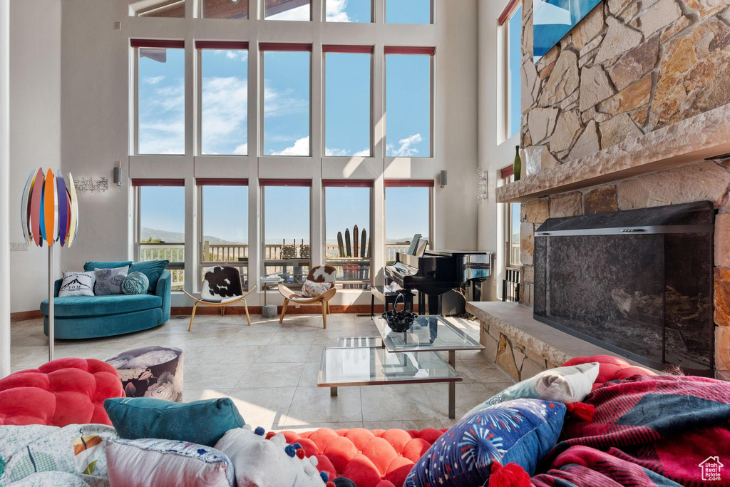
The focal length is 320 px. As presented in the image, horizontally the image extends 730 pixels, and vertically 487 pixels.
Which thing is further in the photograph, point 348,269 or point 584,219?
point 348,269

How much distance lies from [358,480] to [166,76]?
662 centimetres

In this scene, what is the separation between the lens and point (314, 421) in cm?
208

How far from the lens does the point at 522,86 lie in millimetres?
3248

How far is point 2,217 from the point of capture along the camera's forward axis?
168 centimetres

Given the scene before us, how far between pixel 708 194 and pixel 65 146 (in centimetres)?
757

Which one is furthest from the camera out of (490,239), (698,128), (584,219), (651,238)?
(490,239)

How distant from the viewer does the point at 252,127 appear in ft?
17.7

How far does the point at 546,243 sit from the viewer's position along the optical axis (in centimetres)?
263

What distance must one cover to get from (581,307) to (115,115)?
270 inches

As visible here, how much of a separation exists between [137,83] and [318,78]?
3073 mm

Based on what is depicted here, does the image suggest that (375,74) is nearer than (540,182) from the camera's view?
No

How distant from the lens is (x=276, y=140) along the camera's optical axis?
18.2 feet

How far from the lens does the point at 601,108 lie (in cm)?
218

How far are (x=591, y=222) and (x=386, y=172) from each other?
12.2 ft

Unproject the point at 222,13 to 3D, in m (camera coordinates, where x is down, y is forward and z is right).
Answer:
(-3.91, 5.43, -2.42)

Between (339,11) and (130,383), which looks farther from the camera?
(339,11)

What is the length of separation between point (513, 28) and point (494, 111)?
111cm

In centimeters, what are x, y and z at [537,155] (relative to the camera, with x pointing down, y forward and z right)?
(-80, 291, 157)

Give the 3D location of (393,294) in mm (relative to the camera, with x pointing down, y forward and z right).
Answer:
(724, 4574, 403)

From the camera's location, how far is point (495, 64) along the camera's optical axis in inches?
193

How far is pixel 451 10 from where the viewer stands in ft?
17.9

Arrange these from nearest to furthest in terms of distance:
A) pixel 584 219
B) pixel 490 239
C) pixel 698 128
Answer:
pixel 698 128 < pixel 584 219 < pixel 490 239
